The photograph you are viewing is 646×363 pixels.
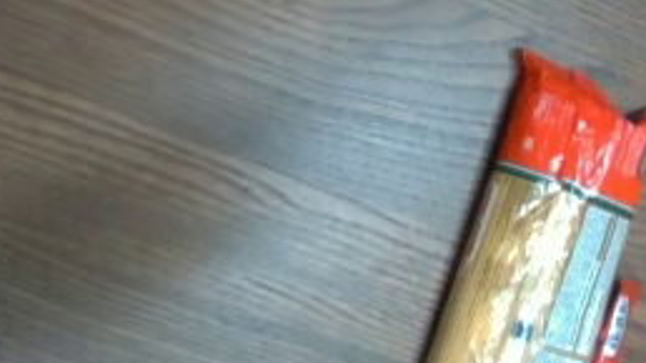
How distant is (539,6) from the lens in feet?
1.455

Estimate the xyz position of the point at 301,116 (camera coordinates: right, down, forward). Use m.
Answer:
(-0.010, -0.035, 0.426)

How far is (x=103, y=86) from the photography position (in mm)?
410

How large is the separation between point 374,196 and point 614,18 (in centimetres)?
17.5

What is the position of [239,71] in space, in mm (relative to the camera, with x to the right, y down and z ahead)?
(-42, -57, 420)

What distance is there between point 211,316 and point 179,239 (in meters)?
0.042

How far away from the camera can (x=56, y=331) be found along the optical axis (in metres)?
0.414

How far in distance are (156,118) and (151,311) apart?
0.095 m

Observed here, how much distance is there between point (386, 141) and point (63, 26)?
17.1 centimetres

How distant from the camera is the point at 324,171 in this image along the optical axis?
16.90 inches

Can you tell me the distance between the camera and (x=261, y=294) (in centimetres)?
42.8

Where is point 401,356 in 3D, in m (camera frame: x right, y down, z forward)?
(0.043, 0.092, 0.441)

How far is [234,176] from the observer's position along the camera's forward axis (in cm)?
42.2

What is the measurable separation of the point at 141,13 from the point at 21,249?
0.414 ft

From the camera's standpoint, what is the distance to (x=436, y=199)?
1.443 ft

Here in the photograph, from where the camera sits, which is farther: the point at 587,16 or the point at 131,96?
the point at 587,16

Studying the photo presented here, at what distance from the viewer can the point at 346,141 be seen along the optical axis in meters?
0.430

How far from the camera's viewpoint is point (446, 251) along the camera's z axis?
0.442 m

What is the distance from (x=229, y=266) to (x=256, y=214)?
29 millimetres

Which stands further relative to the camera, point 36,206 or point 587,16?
point 587,16
